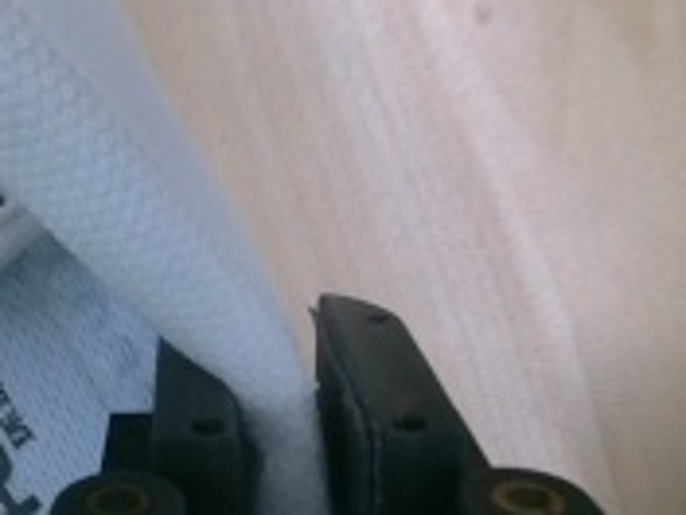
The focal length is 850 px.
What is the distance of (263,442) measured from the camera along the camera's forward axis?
0.295ft

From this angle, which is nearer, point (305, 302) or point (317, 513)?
point (317, 513)

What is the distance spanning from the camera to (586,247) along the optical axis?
6.63 inches

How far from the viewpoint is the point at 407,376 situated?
0.090 meters

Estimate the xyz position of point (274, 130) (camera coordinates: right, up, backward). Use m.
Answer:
(-0.013, 0.023, -0.160)

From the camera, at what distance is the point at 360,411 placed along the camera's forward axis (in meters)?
0.084

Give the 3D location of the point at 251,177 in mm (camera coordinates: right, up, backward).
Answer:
(-18, 15, -159)

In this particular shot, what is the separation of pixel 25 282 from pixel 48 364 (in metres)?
0.014

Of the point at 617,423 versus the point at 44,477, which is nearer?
the point at 44,477

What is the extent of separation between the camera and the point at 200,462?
0.255ft

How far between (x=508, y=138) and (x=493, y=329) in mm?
36

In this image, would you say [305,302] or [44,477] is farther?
[305,302]

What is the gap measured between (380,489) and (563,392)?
0.096 meters

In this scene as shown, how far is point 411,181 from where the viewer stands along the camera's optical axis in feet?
0.537

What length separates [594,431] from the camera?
168 mm

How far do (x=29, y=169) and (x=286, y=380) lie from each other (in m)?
0.035

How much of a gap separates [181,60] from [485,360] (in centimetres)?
8.0

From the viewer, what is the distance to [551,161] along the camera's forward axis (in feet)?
0.549

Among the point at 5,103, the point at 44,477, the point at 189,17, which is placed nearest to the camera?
the point at 5,103

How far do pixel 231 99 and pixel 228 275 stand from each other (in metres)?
0.079

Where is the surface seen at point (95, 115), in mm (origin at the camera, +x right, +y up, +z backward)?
(-23, 13, -78)

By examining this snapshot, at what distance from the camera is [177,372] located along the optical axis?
0.089 m

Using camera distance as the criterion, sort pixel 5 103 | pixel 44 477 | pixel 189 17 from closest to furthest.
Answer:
pixel 5 103
pixel 44 477
pixel 189 17
